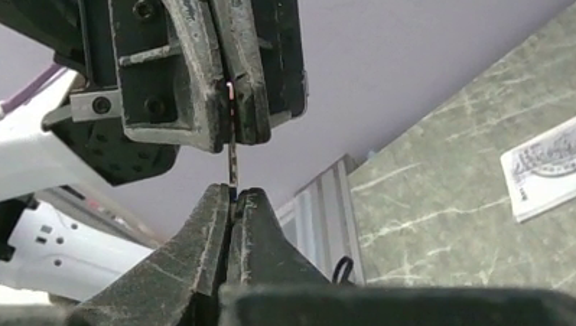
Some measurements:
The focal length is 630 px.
Report the depth value at the spot at (370, 153).
=> I'd estimate 31.7 in.
Give me the range from the camera to the spot at (55, 46).
=> The spot at (55, 46) sits about 11.8 in away.
Check whether the distance from the camera to the spot at (41, 9) is below 6.4 in.
=> No.
Give the depth of the spot at (495, 0) relative to the camera.
=> Estimated at 27.2 in.
